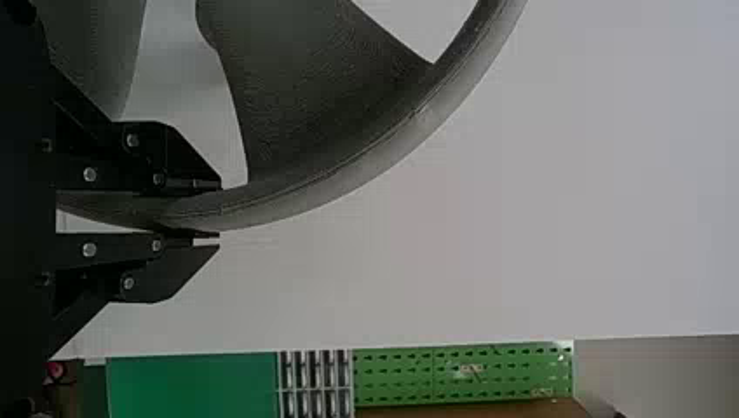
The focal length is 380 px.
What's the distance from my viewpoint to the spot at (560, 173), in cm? 36.4
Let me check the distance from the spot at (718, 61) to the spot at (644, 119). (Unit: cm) 9.1
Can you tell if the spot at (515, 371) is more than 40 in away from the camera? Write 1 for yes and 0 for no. 1
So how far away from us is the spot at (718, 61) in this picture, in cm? 36.2
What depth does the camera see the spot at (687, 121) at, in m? 0.364
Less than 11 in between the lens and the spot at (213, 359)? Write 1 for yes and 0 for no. 0
